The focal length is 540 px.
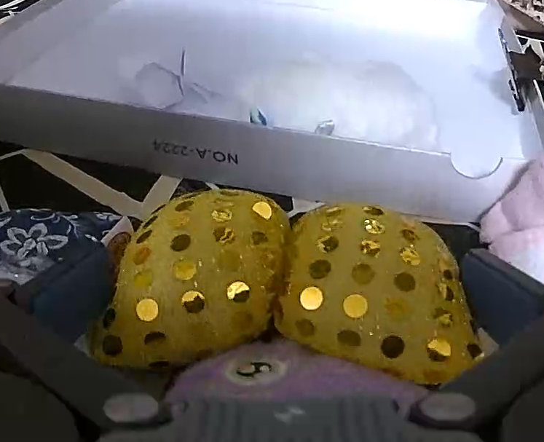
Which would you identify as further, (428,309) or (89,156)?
(89,156)

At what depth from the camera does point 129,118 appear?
0.216 metres

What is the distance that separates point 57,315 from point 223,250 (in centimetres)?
4.4

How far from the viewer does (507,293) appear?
0.105 meters

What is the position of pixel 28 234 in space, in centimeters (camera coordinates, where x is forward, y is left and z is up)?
(16.3, 7.8, -0.7)

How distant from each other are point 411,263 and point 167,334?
0.192 ft

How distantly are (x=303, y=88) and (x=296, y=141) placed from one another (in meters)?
0.026

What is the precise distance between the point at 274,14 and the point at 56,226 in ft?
0.855

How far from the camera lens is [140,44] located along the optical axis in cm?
33.2

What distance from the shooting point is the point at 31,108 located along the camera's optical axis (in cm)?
22.8

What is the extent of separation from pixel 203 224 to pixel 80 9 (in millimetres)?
287

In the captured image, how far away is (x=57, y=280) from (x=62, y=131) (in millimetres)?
142

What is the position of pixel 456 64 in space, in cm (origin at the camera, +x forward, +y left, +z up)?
(31.6, -11.6, 9.5)

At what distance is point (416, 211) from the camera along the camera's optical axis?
213 millimetres

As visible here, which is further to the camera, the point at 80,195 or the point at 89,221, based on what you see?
the point at 80,195

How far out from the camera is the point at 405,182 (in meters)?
0.205

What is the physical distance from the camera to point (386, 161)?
20.1 cm

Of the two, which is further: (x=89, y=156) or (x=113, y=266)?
(x=89, y=156)

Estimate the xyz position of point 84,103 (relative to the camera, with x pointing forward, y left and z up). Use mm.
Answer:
(218, 80, 48)

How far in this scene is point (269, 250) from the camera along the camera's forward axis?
133 mm

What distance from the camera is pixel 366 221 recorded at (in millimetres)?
135

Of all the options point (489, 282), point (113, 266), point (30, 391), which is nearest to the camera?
point (30, 391)

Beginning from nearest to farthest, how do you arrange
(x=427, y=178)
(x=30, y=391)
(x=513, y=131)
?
(x=30, y=391), (x=427, y=178), (x=513, y=131)
